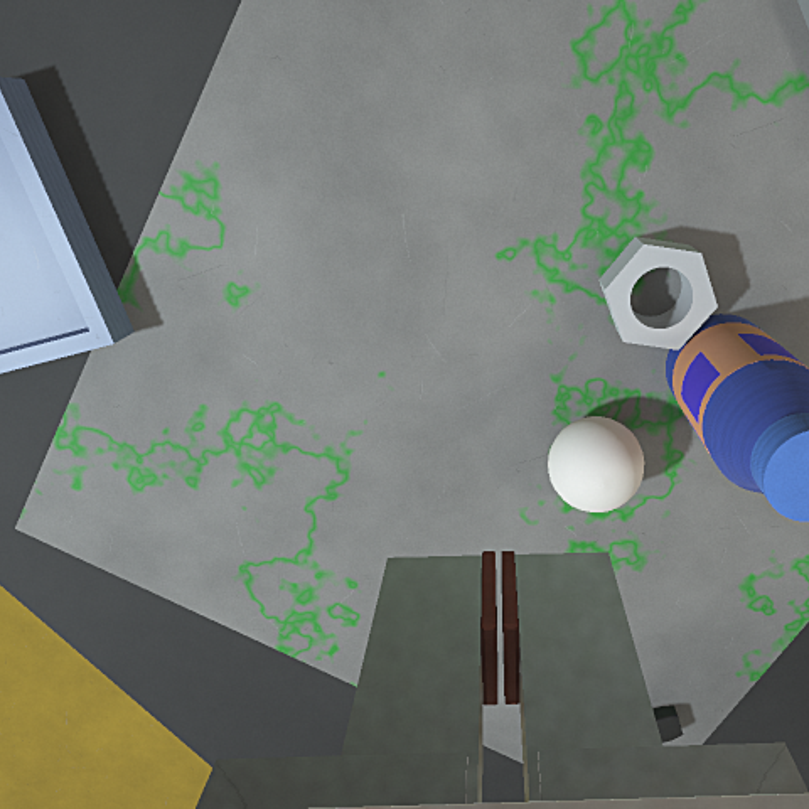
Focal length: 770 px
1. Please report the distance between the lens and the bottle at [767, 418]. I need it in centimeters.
23.8 cm
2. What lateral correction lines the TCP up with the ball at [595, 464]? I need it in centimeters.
Right: 4.0 cm
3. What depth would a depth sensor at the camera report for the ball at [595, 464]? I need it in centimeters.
30.2 cm
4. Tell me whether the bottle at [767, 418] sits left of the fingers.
No
